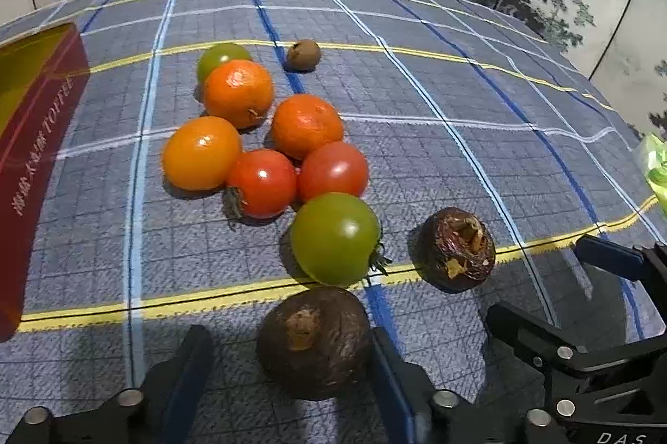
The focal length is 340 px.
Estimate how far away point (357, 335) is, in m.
0.10
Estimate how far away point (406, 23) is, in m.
0.32
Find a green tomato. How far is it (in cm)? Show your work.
Position in the image: (335, 233)
Edge pixels: (293, 222), (374, 254)
Size in the image = √((374 − 293)² + (254 − 222)²) = 87 px
Real size ≈ 3.2 cm
Distance from the camera = focal length × real size ÷ size in the image = 340 × 3.2 ÷ 87 = 12.5 cm
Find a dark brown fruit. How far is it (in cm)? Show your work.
Position in the image: (313, 339)
Edge pixels: (269, 377), (363, 308)
Size in the image = √((363 − 269)² + (377 − 308)²) = 117 px
Real size ≈ 3.9 cm
Distance from the camera = focal length × real size ÷ size in the image = 340 × 3.9 ÷ 117 = 11.3 cm
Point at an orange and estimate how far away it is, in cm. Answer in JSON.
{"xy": [307, 123], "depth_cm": 15.5}
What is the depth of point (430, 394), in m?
0.08
